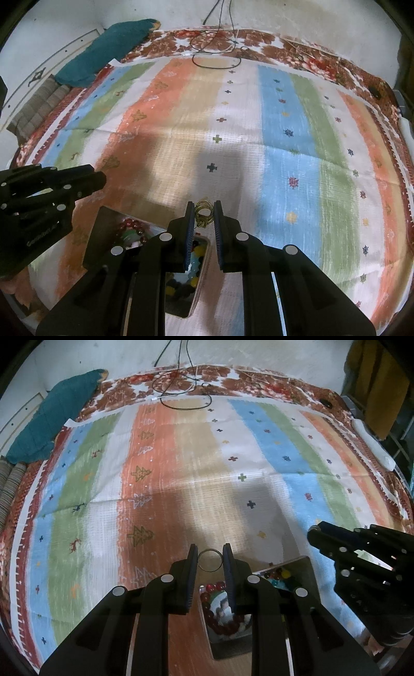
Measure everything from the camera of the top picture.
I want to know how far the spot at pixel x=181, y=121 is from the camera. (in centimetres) Approx. 31.4 cm
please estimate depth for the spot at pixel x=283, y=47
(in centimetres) Approx. 51.5 cm
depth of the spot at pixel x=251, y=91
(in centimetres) Approx. 36.5 cm
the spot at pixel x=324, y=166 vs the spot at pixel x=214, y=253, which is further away The spot at pixel x=324, y=166
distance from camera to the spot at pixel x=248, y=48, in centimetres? Approx. 52.3 cm
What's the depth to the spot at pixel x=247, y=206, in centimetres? Approx. 21.9 cm
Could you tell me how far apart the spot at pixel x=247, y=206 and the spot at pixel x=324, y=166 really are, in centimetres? Approx. 17.9 cm
